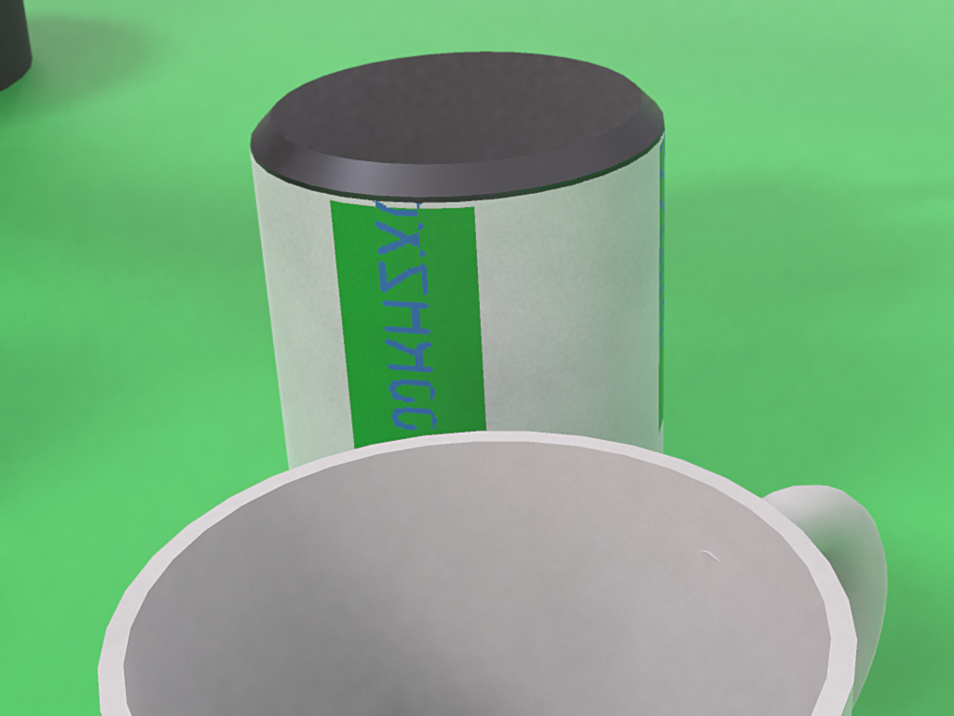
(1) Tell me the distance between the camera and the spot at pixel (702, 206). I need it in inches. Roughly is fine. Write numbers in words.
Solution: twenty inches
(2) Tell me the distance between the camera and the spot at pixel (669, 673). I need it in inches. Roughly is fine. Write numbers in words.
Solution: nine inches
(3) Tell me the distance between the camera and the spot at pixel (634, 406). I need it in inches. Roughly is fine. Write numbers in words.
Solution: eleven inches
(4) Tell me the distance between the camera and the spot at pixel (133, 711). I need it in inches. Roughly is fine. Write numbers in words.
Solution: seven inches
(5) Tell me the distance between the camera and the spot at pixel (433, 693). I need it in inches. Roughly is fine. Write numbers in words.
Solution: ten inches
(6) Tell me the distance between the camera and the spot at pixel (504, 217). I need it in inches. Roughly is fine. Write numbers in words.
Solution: ten inches
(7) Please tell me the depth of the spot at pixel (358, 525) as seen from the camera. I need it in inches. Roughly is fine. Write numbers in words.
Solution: nine inches
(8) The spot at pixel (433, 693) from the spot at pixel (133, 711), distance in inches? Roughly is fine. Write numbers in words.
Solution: three inches
